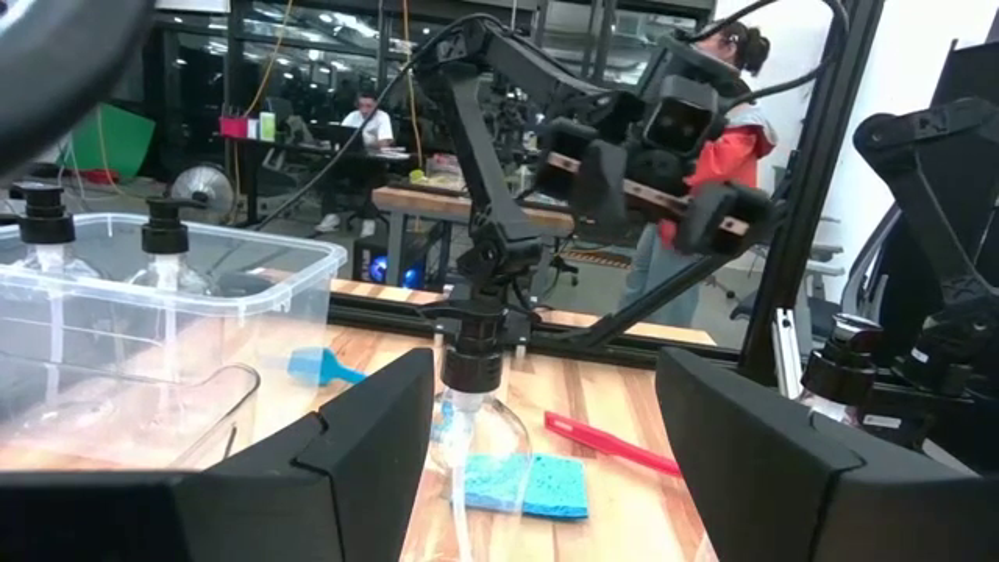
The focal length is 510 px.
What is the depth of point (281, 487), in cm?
4.8
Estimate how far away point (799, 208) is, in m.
0.58
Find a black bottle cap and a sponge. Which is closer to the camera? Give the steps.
Black bottle cap: at (47, 220), depth: about 33.5 cm
Sponge: at (556, 486), depth: about 38.8 cm
Compare the depths: 33.5 < 38.8
Answer: black bottle cap
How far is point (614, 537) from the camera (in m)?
0.36
